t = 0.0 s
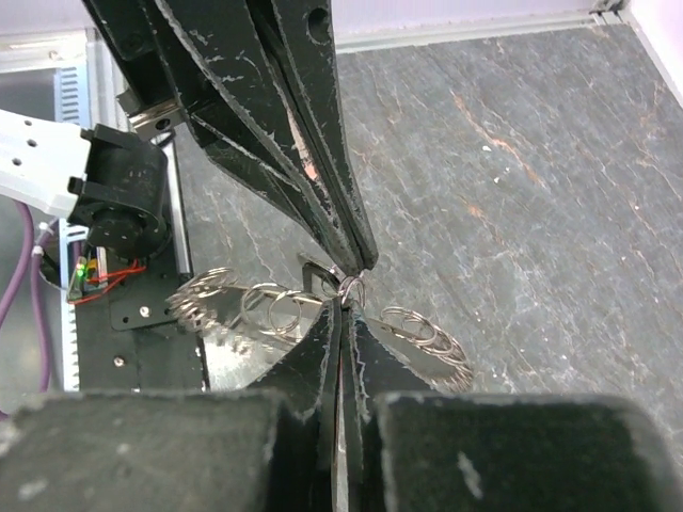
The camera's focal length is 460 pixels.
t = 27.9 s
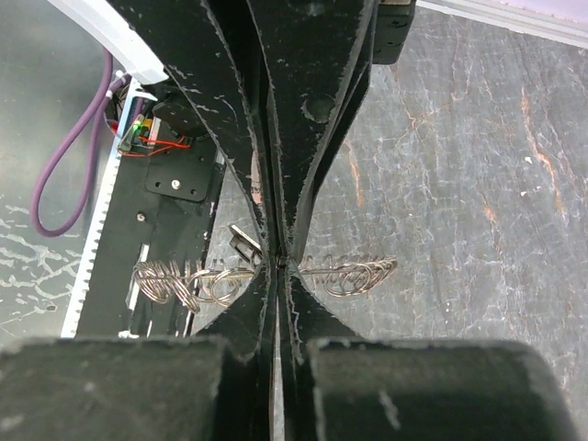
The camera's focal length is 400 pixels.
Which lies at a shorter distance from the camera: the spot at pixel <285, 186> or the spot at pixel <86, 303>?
spot at pixel <285, 186>
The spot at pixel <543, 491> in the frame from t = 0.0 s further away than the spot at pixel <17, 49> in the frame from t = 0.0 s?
No
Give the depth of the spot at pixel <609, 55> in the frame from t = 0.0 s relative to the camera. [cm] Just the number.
67.9
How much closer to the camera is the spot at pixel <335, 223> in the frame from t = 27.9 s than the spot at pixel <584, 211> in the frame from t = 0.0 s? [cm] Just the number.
9.7
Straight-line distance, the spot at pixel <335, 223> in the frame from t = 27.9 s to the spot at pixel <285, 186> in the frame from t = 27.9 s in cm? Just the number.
36.0
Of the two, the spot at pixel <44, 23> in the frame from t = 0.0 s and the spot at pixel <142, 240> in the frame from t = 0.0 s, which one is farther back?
spot at pixel <44, 23> in the frame from t = 0.0 s
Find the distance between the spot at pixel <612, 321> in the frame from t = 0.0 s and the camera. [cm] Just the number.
51.8
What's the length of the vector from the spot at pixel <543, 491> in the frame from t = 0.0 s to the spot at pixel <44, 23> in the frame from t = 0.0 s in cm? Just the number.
73.6
